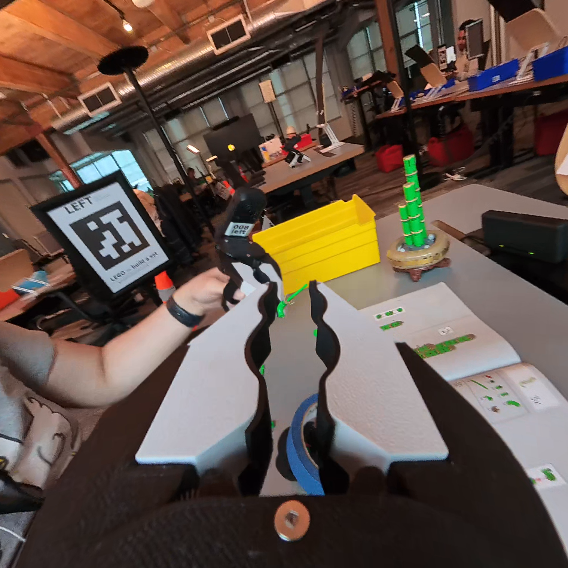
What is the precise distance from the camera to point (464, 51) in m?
3.612

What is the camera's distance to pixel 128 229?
96.2 cm

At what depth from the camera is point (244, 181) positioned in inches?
89.94

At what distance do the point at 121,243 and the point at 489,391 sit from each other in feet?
3.251

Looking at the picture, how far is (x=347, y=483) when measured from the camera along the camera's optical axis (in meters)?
0.242

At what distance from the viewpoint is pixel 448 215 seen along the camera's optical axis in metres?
0.688

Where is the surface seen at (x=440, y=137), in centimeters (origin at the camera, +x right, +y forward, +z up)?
(178.3, 349.8, 163.1)

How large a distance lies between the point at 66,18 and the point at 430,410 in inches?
262.32

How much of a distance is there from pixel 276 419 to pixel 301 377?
0.230ft

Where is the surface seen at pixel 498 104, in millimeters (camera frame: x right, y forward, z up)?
(1589, 2286, 1302)

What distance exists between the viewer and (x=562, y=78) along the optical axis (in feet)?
5.210

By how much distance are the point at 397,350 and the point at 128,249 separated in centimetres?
102.1

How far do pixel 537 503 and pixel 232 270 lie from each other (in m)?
0.383

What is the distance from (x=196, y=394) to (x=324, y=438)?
0.114 ft

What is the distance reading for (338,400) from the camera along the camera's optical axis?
7.3 cm

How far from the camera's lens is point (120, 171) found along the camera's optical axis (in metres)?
0.926

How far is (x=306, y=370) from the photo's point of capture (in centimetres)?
42.1

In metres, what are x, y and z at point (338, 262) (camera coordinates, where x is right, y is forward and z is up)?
(0.113, 0.616, 0.038)
